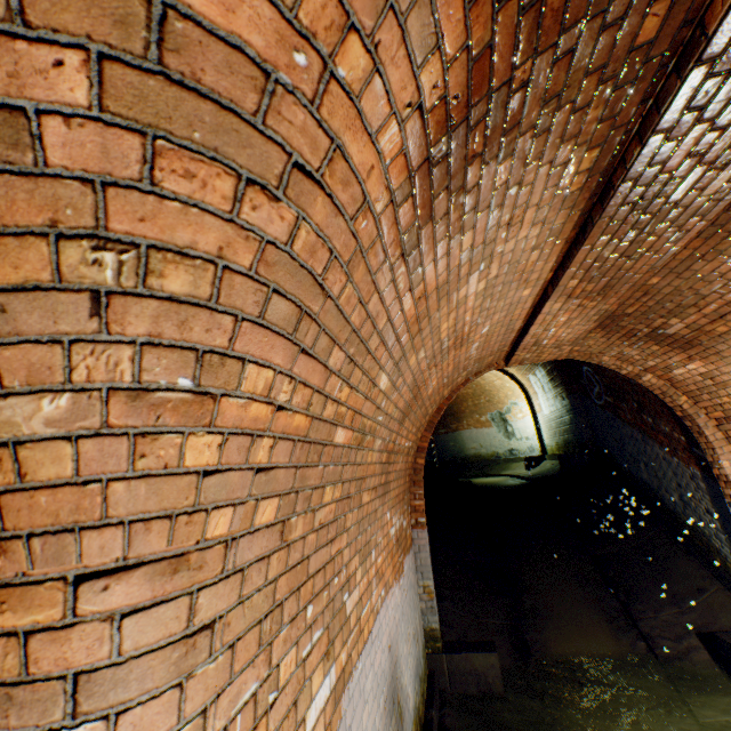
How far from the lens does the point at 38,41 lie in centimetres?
55

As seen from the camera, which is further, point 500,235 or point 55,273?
point 500,235

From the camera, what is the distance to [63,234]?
643 millimetres

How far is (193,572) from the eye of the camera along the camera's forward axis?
0.86 meters

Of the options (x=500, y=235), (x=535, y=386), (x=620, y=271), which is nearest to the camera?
(x=500, y=235)

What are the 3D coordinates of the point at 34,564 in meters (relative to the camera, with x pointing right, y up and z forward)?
(-0.65, -0.39, 0.72)

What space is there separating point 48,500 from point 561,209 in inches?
105

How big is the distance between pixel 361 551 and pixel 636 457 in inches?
304

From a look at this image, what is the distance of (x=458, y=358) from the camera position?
4.18 m

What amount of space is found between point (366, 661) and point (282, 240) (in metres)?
2.61

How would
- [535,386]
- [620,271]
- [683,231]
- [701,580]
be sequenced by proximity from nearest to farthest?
[683,231]
[620,271]
[701,580]
[535,386]

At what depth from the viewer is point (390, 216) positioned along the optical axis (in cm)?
121

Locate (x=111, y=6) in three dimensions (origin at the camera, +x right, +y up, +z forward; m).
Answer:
(-0.39, 0.55, 0.56)

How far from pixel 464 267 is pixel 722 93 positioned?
4.06ft

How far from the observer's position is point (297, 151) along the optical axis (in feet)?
2.65

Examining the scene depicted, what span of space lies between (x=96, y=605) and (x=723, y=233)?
402 centimetres

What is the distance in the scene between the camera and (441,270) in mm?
1947

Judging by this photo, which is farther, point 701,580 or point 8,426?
point 701,580

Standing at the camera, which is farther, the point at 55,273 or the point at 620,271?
the point at 620,271

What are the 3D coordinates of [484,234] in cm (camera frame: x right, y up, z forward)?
(65, 72, 200)

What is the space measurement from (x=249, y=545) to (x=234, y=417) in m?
0.42

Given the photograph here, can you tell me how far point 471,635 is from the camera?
229 inches

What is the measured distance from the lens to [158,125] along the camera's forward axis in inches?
25.3
